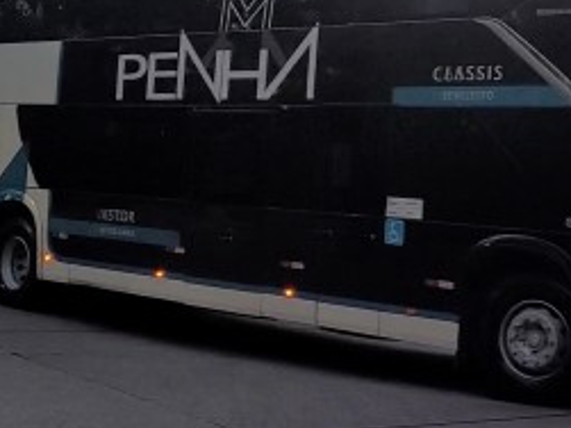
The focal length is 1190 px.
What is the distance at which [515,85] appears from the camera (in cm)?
915

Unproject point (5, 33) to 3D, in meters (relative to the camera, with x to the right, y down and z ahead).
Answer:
(-3.28, -2.15, 14.52)

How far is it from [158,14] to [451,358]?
4.65 m

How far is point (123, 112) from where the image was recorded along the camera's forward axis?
1274cm

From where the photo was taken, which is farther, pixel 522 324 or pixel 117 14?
pixel 117 14

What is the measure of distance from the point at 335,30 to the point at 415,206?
1.82 metres

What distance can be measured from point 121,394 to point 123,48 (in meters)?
4.90

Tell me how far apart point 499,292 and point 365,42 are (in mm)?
2563

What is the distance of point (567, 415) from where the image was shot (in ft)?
28.8

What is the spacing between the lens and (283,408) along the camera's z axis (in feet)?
28.5

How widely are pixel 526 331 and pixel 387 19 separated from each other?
2947 millimetres

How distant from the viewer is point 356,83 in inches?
410

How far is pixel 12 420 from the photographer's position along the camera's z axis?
7.94m

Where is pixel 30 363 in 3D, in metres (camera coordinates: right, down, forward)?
(-2.14, 1.26, 10.47)

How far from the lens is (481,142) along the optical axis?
941 cm

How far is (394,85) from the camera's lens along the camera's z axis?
1006cm

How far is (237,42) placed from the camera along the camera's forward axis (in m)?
11.6

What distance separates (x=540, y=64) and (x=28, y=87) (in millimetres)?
7119

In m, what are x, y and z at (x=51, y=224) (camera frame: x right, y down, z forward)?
(-2.59, 0.11, 13.74)
